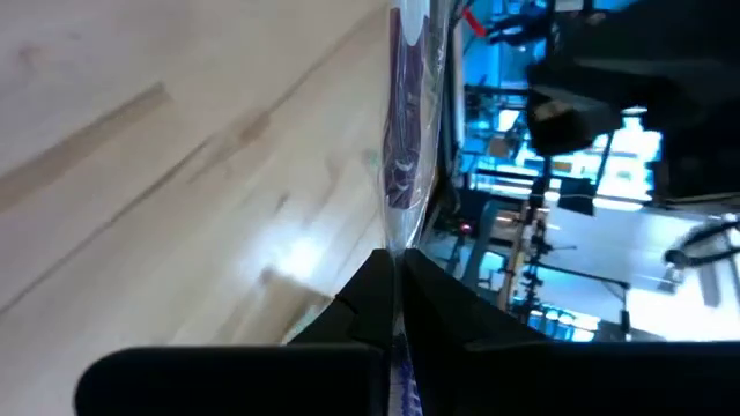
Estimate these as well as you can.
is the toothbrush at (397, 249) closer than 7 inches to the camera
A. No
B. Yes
B.
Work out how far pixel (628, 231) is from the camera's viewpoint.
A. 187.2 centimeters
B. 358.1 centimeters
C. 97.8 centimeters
B.
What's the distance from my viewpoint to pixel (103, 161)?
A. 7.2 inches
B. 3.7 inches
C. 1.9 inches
A.
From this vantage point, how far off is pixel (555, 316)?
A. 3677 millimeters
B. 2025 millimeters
A.
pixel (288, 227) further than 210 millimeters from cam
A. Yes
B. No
A.
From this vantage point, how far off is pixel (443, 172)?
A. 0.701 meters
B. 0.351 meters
A.
